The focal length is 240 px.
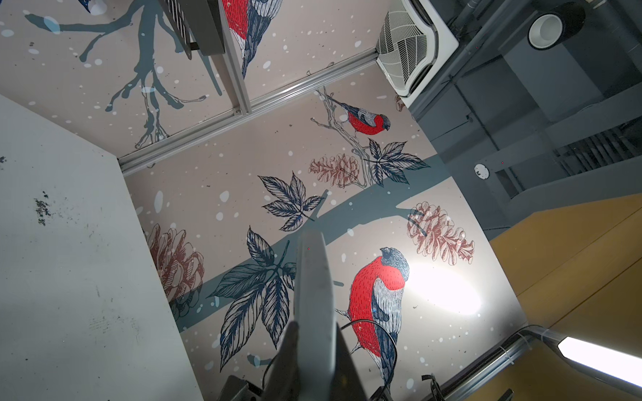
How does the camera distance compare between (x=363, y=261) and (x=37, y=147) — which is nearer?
(x=37, y=147)

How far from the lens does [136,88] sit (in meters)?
0.56

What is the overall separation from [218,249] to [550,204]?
2.16 metres

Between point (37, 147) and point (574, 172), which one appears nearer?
point (37, 147)

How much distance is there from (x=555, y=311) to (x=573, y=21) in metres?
1.31

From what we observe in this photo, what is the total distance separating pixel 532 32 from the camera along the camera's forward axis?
133.3 cm

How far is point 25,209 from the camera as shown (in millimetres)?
369

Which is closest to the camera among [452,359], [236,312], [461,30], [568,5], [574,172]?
[236,312]

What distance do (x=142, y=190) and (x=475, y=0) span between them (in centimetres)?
234.4

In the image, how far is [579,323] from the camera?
0.90 metres

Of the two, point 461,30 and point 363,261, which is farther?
point 461,30

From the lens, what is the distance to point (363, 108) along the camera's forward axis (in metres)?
0.87

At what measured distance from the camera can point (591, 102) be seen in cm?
151.0

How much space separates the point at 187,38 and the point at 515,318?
110.7cm

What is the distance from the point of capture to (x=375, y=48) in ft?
3.02

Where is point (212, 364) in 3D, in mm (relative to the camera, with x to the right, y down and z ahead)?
(-306, 432, 691)

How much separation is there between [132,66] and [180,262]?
50.2 cm

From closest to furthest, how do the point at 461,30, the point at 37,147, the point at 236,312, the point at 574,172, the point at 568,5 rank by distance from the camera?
the point at 37,147 → the point at 236,312 → the point at 568,5 → the point at 574,172 → the point at 461,30

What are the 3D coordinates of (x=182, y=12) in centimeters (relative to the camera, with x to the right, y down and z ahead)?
(-18.7, -23.8, 31.4)

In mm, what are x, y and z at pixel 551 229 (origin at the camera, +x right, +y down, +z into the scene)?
(1307, 149, 1448)

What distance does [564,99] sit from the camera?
1.61 metres

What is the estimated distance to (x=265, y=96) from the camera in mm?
823

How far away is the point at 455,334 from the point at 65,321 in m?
0.93
